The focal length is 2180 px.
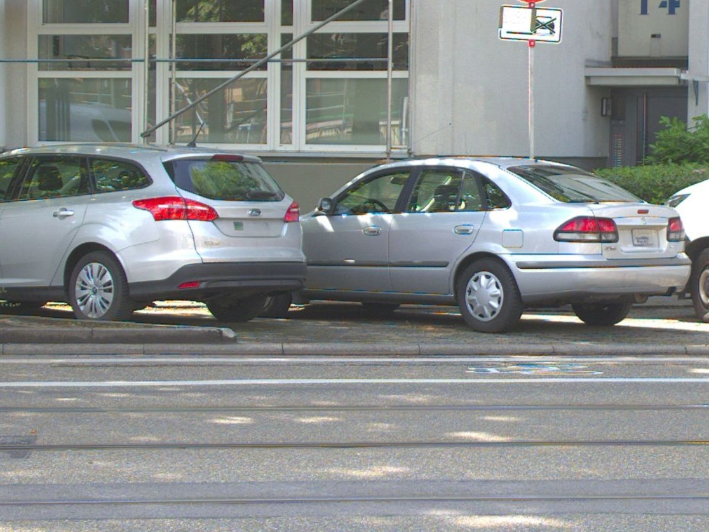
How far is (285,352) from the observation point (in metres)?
15.9

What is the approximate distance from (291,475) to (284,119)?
55.4 feet

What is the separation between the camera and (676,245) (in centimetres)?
1755

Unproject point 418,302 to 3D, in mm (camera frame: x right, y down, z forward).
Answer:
(548, 312, 18420)

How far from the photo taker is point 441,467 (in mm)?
9991

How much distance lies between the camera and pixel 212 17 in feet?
105

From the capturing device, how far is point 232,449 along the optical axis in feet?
35.2

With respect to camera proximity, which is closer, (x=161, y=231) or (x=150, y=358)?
(x=150, y=358)

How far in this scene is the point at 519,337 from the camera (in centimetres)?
1741

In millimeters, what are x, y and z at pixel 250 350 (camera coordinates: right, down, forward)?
(-753, 613, 15889)

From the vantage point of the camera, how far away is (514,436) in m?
11.1

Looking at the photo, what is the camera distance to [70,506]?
8.93 meters

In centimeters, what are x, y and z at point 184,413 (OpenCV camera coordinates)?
(-93, 80, 1196)

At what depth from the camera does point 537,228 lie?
17.4m

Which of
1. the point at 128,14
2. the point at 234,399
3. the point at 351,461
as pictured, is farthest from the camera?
the point at 128,14

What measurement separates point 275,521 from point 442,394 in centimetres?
437

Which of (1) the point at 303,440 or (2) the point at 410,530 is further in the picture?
(1) the point at 303,440

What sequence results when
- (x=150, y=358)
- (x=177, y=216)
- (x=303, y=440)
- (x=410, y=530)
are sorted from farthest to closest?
(x=177, y=216) > (x=150, y=358) > (x=303, y=440) > (x=410, y=530)

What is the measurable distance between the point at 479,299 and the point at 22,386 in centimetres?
523

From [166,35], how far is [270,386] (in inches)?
512

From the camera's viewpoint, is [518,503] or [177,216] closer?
[518,503]

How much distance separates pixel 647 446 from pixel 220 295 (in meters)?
6.97

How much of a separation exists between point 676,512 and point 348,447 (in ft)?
7.33
